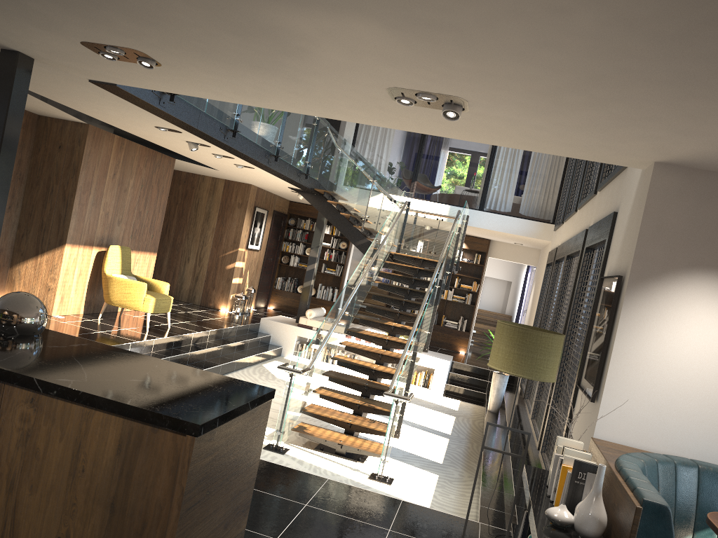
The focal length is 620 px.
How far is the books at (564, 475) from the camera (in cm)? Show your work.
Endpoints: (590, 453), (553, 502)
True size ≈ 35.1 cm
Apparent size = √((590 − 553)² + (502 − 453)²) = 61 px
Distance = focal length × true size ÷ apparent size = 620 × 35.1 ÷ 61 = 356.8 cm
